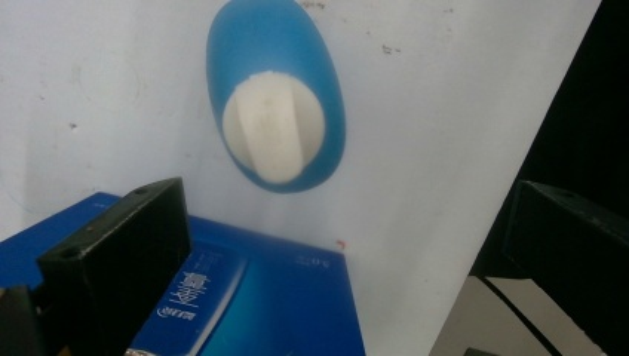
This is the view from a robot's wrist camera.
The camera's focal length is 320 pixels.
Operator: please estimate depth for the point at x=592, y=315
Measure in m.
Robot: 0.07 metres
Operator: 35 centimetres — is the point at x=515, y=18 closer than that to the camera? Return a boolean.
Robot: true
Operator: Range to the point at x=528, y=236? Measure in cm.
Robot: 8 centimetres
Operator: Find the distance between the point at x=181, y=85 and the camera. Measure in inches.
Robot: 11 inches
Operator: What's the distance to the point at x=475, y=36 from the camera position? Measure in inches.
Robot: 11 inches
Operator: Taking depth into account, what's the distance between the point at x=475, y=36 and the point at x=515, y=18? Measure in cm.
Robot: 4 centimetres
